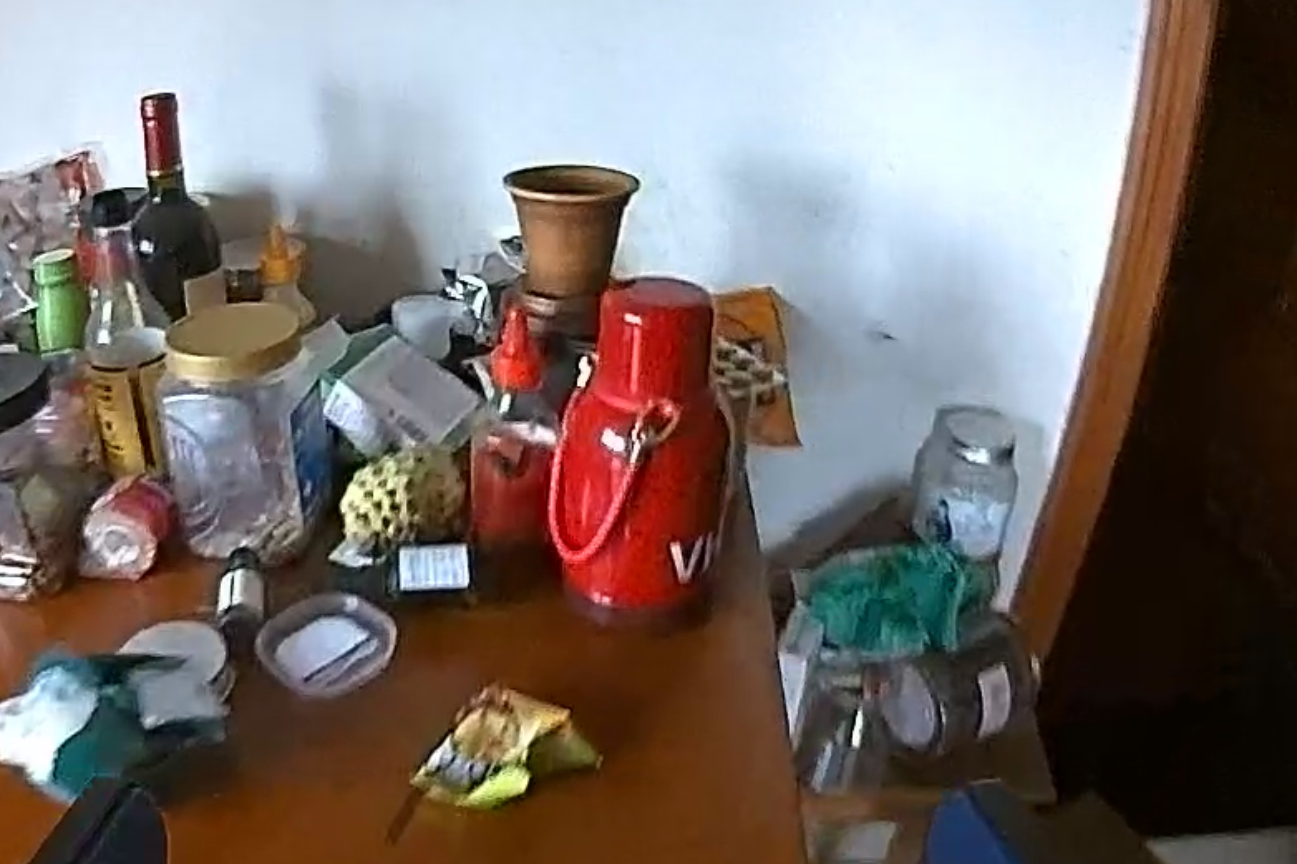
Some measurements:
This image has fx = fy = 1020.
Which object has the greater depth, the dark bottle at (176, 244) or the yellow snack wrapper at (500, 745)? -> That's the dark bottle.
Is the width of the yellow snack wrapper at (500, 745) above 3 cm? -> Yes
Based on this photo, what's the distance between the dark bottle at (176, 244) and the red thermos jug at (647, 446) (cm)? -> Around 37 cm.
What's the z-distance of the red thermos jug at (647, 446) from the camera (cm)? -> It's 53 cm away.
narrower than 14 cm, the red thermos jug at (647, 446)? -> Yes
